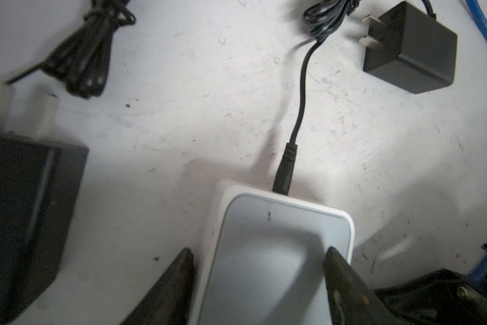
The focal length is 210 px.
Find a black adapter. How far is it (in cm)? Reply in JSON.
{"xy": [410, 44], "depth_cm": 11.8}
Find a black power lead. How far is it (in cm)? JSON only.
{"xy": [78, 62], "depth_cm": 7.4}
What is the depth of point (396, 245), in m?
0.141
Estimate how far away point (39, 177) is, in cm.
6.2
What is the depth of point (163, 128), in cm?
9.5
